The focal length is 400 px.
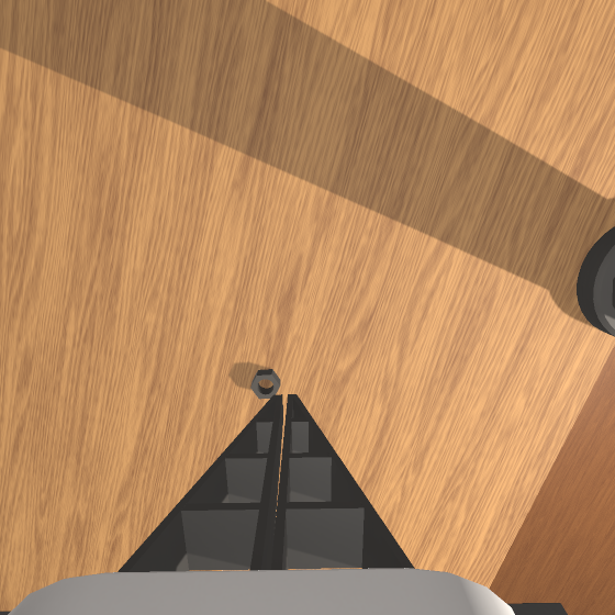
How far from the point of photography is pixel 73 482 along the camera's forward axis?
0.324 meters

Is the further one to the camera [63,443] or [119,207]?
[63,443]

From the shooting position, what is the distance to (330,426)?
0.316 m

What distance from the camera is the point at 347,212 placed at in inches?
10.67

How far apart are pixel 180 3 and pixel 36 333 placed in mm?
240

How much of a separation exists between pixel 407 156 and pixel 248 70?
11.5 centimetres

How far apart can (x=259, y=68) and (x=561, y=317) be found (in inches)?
10.82

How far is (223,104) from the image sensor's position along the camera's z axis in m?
0.251

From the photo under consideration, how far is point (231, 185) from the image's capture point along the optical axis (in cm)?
26.4

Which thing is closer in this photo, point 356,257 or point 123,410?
point 356,257

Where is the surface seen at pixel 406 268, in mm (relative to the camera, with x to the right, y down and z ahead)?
(71, -28, 283)

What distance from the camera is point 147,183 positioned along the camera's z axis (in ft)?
0.862

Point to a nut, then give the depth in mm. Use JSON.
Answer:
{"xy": [266, 391], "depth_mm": 300}

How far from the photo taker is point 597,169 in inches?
10.55

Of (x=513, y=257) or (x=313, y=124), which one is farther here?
(x=513, y=257)

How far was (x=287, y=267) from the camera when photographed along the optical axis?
11.04 inches

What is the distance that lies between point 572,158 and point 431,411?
205 millimetres

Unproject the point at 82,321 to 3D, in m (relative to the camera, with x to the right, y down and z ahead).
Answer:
(-0.163, 0.010, 0.287)
